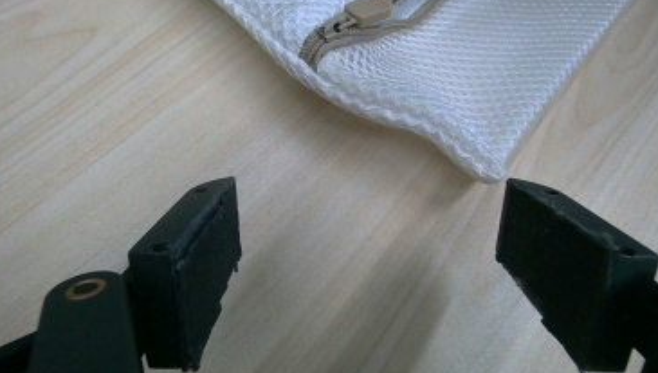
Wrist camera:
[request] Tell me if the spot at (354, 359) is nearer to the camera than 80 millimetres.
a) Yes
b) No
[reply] b
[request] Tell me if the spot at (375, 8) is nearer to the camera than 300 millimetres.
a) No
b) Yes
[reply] b
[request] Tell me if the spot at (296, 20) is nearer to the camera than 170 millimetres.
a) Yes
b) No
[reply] a
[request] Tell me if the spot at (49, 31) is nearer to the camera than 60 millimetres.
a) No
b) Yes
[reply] a
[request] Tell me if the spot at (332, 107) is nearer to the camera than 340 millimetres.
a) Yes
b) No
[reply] a
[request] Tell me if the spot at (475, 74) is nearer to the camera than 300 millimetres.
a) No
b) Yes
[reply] b
